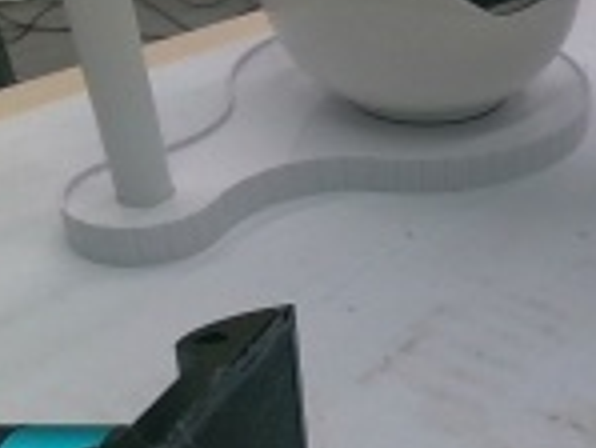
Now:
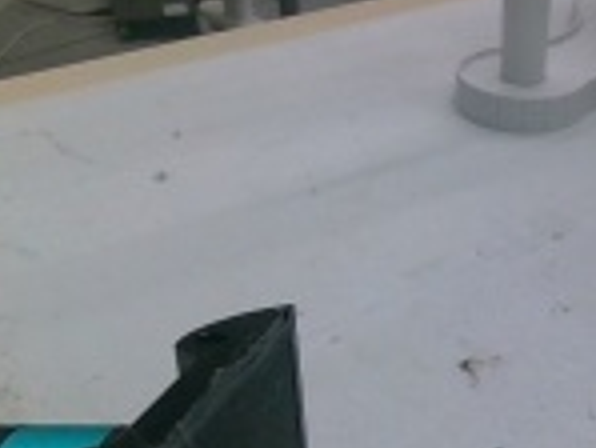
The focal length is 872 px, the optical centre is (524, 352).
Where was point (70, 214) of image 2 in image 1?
out of view
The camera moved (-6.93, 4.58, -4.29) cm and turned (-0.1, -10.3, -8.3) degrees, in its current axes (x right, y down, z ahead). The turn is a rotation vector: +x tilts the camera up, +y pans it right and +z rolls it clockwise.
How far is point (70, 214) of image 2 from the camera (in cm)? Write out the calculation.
In image 1: out of view, so can't triangulate
Depth by eye ~ 30.2 cm
